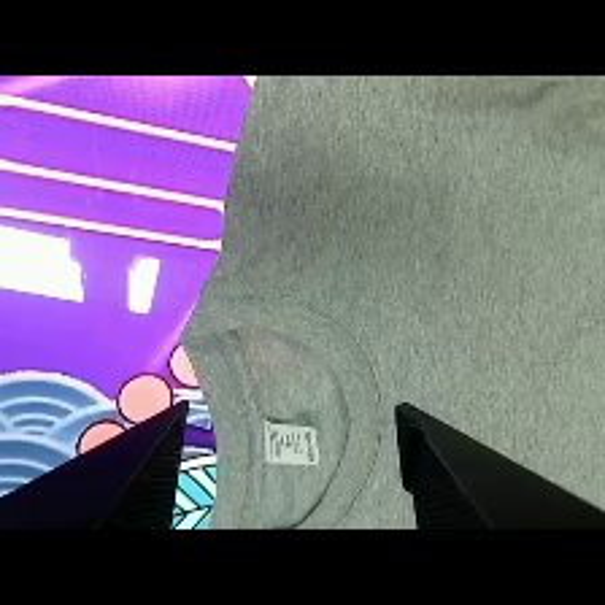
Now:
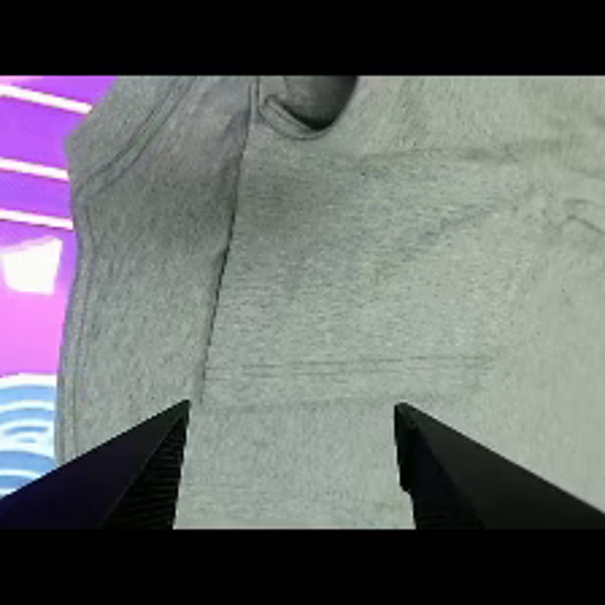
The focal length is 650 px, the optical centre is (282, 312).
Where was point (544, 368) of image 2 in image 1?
[575, 379]
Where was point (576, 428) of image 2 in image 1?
out of view
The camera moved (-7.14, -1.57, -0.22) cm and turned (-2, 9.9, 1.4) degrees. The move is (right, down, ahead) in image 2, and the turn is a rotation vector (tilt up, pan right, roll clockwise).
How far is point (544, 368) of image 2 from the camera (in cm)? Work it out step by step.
In image 1: (575, 379)
Lens distortion: small
With the camera's turn undone = (575, 379) rotated by (2, -9.9, -1.4) degrees = (449, 347)
Shift in x = 449 - 544 = -95 px
Pixels from centre = 449 - 282 = 167 px
Depth = (focal length × move right - pixels from centre × move ahead) / shift = (650 × (-7.14) - 167 × (-0.22)) / (-95) = (-4641 - (-36.74)) / (-95) = -4604.26 / (-95) = 48.5 cm
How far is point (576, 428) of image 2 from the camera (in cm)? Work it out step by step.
In image 1: out of view, so can't triangulate
Depth by eye ≈ 52.5 cm
